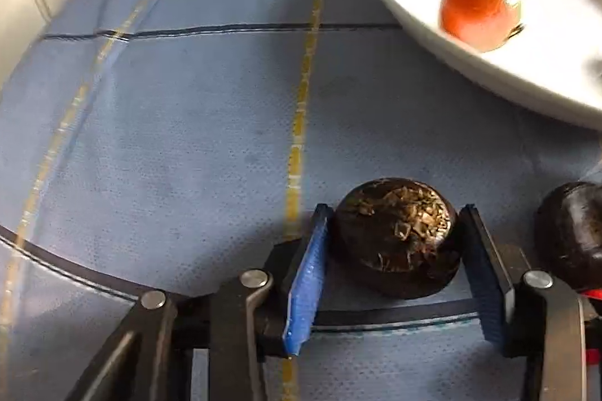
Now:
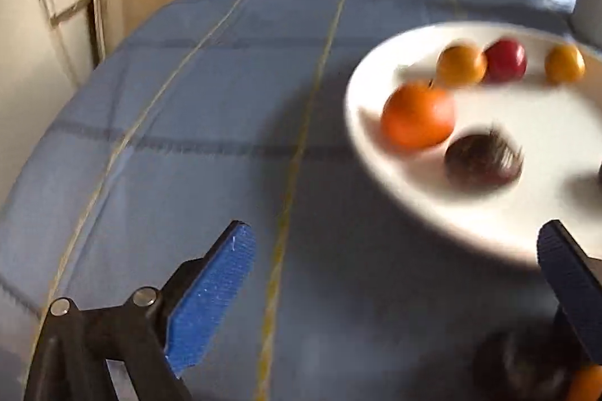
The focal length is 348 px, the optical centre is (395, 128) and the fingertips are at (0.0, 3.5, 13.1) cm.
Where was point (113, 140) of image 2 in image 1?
[102, 37]
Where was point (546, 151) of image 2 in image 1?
[570, 35]
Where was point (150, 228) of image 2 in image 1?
[147, 111]
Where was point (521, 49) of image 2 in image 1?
out of view
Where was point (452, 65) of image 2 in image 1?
out of view
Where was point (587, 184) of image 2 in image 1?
out of view
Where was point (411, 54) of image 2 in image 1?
out of view
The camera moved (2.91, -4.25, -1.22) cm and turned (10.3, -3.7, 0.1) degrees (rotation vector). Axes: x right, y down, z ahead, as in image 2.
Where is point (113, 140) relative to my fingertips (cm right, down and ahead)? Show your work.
In image 1: (102, 37)
Lens distortion: too large to triangulate
Depth by eye ≈ 22.1 cm
Right of the camera ≈ -23.7 cm
Down from the camera ≈ 1.0 cm
Offset = (right, down, depth) - fingertips = (-23.7, 1.0, 22.1) - (0.0, 3.5, 13.1) = (-23.7, -2.5, 9.0) cm
Between the fingers? no
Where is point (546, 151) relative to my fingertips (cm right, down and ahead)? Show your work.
In image 1: (570, 35)
Lens distortion: too large to triangulate
Depth by eye ≈ 22.7 cm
Right of the camera ≈ 10.6 cm
Down from the camera ≈ 1.6 cm
Offset = (right, down, depth) - fingertips = (10.6, 1.6, 22.7) - (0.0, 3.5, 13.1) = (10.6, -1.9, 9.6) cm
Between the fingers? no
